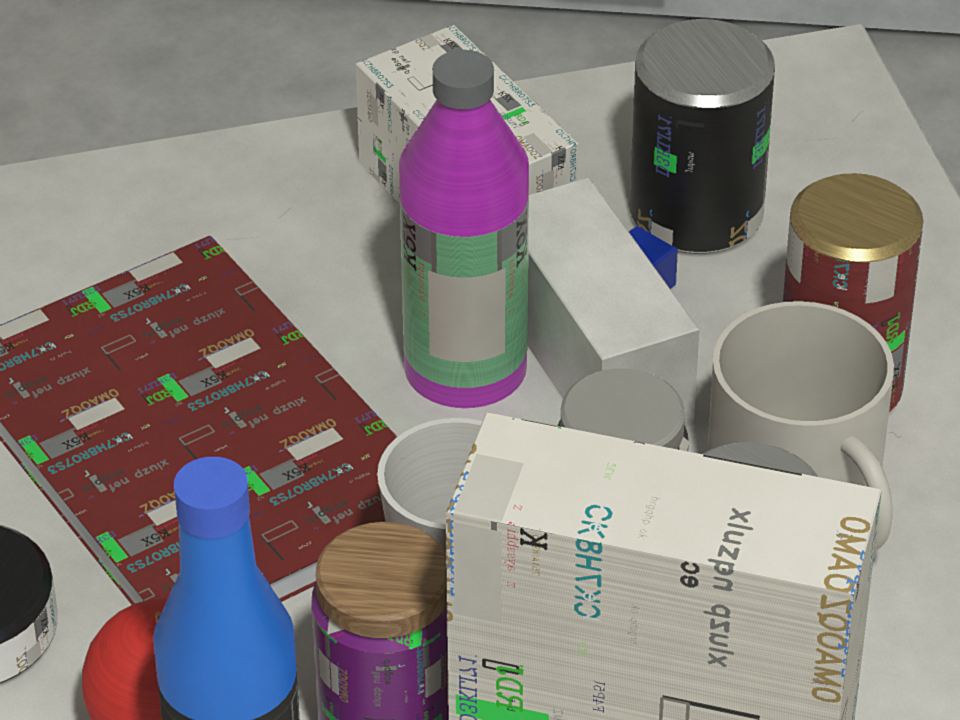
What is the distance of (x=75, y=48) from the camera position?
3107 mm

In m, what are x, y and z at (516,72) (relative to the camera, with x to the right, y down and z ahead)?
(0.035, -0.273, 3.079)

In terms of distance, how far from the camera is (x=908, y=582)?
5.218 ft

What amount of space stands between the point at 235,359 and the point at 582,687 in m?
0.383

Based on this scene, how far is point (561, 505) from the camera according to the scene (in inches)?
51.97

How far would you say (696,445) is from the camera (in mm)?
1660

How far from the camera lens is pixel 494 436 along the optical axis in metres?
1.349

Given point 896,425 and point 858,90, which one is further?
point 858,90

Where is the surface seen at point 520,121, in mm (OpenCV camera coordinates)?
(22, -128, 1737)

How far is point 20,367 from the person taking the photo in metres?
1.679

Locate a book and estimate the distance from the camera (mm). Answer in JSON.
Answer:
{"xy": [177, 400], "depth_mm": 1660}

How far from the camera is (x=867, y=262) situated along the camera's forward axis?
5.204 feet

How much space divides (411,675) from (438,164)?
0.900 feet

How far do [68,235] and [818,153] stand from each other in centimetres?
42.3

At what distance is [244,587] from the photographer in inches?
52.97

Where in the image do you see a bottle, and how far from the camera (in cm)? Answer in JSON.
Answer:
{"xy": [464, 242], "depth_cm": 160.1}

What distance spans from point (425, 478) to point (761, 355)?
0.194 m

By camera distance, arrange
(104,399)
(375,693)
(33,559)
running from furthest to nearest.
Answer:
(104,399), (33,559), (375,693)

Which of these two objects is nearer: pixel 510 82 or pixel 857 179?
pixel 857 179
